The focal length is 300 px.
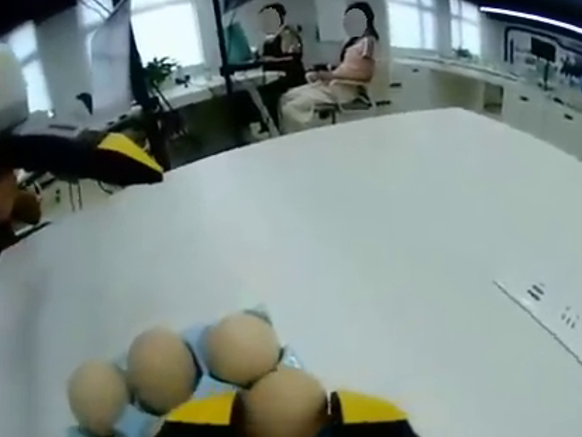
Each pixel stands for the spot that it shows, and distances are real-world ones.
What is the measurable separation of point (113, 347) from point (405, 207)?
314 mm

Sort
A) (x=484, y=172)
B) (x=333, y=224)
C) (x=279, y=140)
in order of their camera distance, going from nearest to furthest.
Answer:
(x=333, y=224)
(x=484, y=172)
(x=279, y=140)

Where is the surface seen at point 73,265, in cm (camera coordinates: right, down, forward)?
(-26.6, 4.9, 28.8)

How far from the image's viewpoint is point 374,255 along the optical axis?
0.816 ft

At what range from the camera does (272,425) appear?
0.097 meters

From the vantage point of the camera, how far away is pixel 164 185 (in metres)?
0.436

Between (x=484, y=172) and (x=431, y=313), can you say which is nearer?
(x=431, y=313)

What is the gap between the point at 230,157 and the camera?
0.495m

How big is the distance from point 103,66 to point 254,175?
485mm

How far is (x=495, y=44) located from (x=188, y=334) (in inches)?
250.99

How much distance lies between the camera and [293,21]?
365.7cm

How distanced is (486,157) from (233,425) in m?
0.529

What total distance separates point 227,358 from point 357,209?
225mm

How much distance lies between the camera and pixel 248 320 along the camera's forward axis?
0.479 feet

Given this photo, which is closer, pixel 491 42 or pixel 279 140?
pixel 279 140

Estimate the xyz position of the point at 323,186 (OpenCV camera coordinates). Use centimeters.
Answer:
(4.0, -4.0, 36.6)

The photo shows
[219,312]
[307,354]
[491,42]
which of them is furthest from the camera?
[491,42]

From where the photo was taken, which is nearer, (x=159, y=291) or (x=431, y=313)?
(x=431, y=313)

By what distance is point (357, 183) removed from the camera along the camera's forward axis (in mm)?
364

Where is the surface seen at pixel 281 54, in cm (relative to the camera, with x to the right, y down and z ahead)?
(-8.1, -147.2, 234.8)

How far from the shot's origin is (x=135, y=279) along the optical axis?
0.254 m

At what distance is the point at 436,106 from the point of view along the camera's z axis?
2.543 m

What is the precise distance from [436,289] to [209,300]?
18.1 cm
